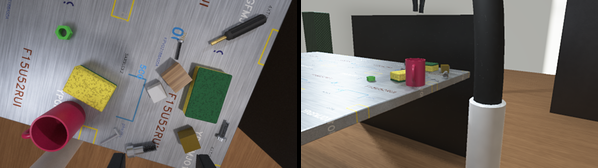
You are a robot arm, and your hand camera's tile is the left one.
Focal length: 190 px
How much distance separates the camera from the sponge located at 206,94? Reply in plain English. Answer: Around 37.0 centimeters.
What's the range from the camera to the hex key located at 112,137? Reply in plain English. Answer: 41.8 centimeters.
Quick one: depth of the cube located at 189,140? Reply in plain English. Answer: Around 38.7 centimeters.
